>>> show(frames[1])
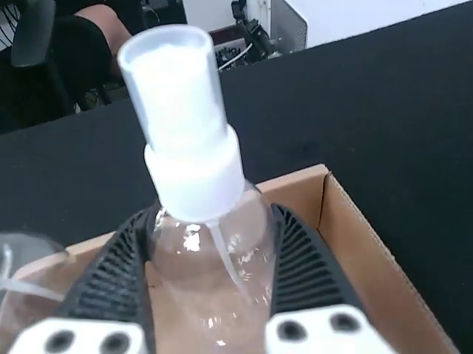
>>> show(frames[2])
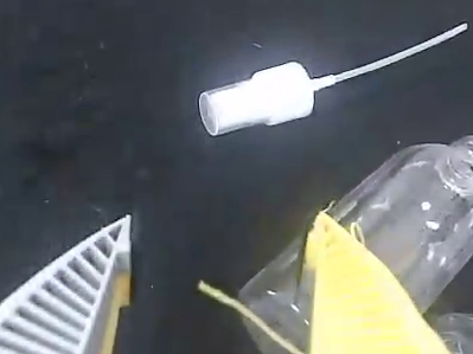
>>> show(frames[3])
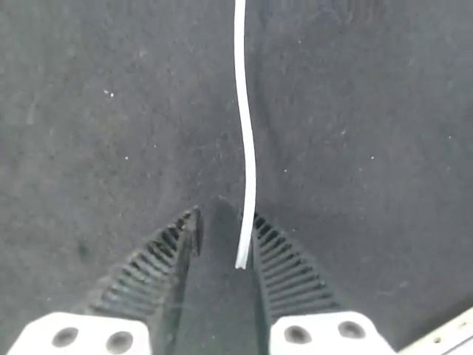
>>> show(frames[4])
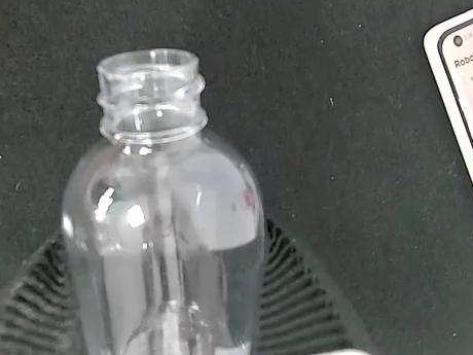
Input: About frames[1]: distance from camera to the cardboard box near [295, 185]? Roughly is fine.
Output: about 160 millimetres
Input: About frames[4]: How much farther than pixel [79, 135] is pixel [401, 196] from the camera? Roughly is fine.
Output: about 48 millimetres
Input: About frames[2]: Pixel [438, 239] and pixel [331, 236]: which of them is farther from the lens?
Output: pixel [438, 239]
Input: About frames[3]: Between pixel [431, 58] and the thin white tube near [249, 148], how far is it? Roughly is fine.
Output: about 84 millimetres
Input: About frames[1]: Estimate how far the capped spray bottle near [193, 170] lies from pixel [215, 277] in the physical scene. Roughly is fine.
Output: about 43 millimetres
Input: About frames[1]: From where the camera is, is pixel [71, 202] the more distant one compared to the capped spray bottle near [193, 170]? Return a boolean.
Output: true
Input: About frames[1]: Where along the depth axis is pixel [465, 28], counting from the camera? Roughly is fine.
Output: about 292 millimetres
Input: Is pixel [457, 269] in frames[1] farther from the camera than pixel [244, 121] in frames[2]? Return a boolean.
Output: false
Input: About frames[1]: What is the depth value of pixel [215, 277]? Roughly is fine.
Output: about 113 millimetres
